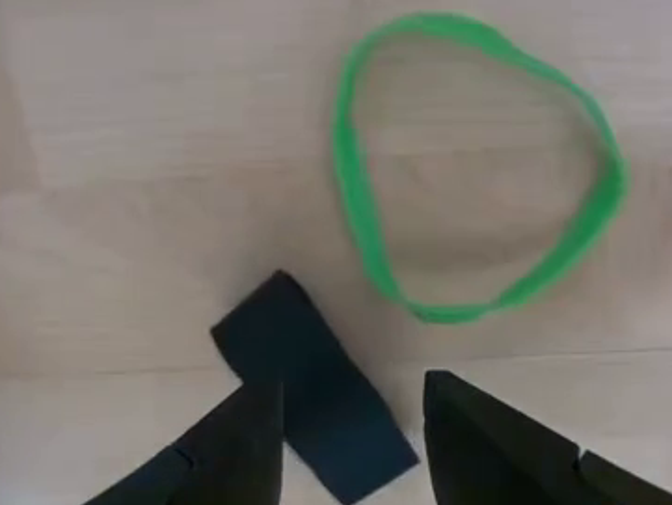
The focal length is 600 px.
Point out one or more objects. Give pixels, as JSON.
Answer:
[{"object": "green band", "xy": [479, 163]}, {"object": "flat black band", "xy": [311, 388]}]

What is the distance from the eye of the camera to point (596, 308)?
0.14 metres

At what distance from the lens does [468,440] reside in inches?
3.27

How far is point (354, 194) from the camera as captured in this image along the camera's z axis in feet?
0.41

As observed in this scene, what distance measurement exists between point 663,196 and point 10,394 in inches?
6.17

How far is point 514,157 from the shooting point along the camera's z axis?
125mm

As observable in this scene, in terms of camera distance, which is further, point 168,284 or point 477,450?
point 168,284

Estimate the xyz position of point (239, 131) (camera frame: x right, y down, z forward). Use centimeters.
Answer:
(-2.0, -2.5, 12.4)

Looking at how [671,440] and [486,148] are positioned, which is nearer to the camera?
[486,148]

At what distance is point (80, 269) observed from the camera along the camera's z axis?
0.13m

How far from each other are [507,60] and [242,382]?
0.273 feet

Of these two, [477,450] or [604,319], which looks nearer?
[477,450]

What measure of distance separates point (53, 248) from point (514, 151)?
102mm

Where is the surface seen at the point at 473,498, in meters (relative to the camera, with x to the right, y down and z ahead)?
(0.018, 0.033, 0.081)

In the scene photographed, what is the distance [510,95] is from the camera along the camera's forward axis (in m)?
0.12

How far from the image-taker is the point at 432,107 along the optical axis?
12.2 centimetres

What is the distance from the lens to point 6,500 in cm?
15.6

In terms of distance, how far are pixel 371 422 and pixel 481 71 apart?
7.5 cm
